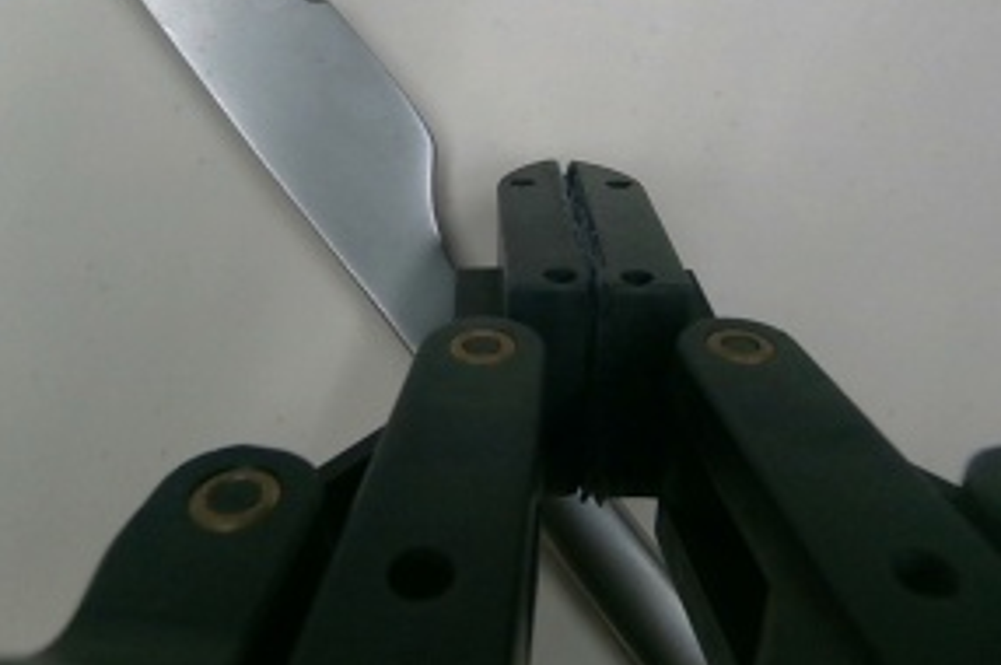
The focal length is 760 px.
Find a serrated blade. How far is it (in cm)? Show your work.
Position in the image: (278, 68)
Opposite edges: (215, 98), (330, 7)
Size in the image = √((330 − 215)² + (98 − 7)²) = 147 px
Actual size ≈ 2.1 cm
Depth = focal length × actual size / size in the image = 760 × 2.1 / 147 = 10.9 cm
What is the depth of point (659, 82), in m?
0.114
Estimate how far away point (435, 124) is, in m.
0.110
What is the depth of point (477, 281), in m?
0.090
